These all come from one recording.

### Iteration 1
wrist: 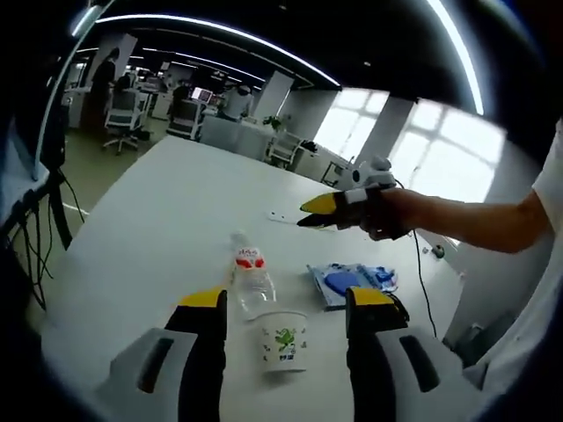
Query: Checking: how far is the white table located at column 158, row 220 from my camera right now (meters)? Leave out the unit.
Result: 0.32
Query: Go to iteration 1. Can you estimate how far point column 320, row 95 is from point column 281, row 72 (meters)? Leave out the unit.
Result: 1.55
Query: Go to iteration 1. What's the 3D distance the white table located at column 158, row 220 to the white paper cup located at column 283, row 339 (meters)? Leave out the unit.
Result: 0.32

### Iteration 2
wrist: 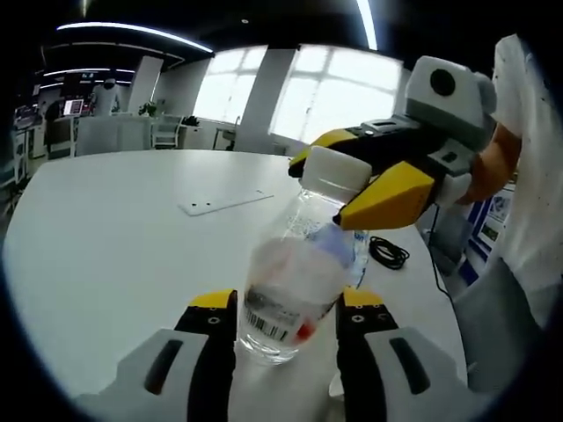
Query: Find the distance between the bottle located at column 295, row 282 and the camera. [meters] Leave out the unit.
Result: 0.08
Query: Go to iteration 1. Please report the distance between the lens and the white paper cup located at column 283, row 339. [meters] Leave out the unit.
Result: 0.18

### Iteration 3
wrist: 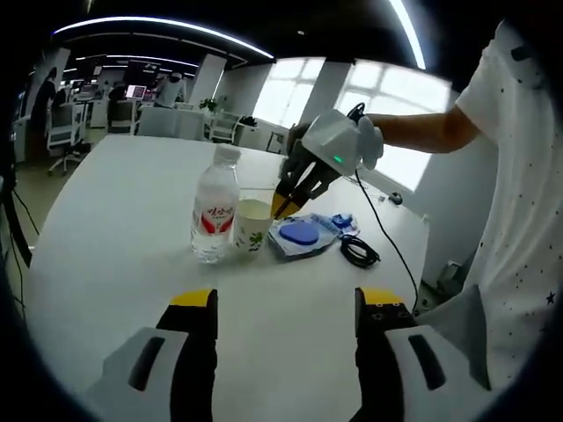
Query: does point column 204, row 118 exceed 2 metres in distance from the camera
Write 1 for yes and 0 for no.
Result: 0
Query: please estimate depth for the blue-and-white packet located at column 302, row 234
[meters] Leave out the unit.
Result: 0.42
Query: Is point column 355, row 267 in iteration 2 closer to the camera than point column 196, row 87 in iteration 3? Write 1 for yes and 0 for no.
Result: 1
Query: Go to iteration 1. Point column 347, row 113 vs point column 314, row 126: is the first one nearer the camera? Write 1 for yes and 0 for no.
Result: 1
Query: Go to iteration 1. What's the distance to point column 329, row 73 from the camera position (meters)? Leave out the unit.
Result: 3.63
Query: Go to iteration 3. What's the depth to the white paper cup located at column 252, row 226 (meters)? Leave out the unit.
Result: 0.27
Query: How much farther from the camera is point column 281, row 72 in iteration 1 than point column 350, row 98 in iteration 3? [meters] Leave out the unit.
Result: 2.27
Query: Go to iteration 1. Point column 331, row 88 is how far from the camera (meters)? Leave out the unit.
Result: 4.37
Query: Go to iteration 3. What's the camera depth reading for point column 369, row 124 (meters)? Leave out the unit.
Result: 0.17
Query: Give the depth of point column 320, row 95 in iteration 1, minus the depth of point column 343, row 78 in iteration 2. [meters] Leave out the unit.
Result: 2.60
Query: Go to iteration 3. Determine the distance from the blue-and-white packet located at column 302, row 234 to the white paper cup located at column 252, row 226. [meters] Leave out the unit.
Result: 0.17
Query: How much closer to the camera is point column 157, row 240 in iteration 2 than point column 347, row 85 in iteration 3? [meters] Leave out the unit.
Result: 2.33
